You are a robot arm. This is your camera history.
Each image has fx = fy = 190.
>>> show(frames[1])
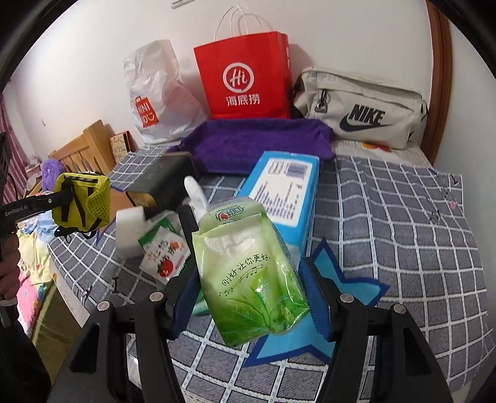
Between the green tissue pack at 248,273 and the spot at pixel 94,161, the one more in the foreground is the green tissue pack at 248,273.
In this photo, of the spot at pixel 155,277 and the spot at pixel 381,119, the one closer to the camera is the spot at pixel 155,277.
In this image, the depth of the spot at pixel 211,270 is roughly 100 millimeters.
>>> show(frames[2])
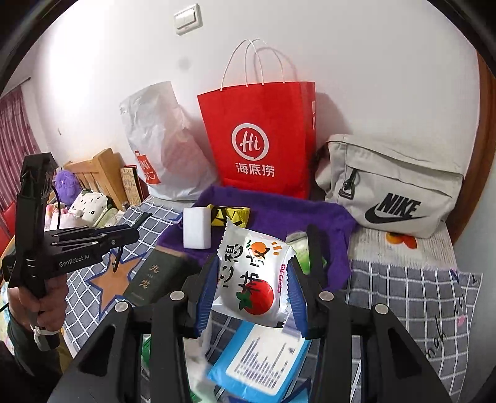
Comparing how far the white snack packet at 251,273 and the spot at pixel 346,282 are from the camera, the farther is the spot at pixel 346,282.
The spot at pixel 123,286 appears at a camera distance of 317 millimeters.
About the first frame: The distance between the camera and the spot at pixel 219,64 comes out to 381 millimeters.
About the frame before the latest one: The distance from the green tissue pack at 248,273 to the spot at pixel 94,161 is 1308 millimeters.
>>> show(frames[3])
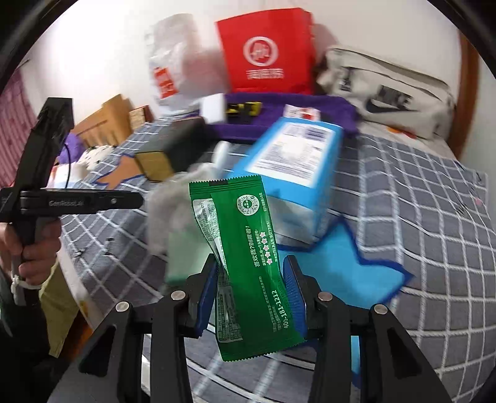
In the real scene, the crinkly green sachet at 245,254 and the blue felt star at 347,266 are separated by 105 millimeters, point to point.
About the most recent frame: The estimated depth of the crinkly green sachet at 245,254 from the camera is 111 millimeters.
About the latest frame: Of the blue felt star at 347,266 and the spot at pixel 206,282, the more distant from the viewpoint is the blue felt star at 347,266.
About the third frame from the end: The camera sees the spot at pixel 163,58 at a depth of 339 millimeters.
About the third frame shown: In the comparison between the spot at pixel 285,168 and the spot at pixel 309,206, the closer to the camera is the spot at pixel 309,206.
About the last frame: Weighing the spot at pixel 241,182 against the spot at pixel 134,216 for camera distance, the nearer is the spot at pixel 241,182.
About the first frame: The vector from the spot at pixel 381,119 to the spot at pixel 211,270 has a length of 477 millimeters.
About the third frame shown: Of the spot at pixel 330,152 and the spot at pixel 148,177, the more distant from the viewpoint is the spot at pixel 148,177.
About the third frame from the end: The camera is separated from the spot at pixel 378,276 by 173 millimeters.
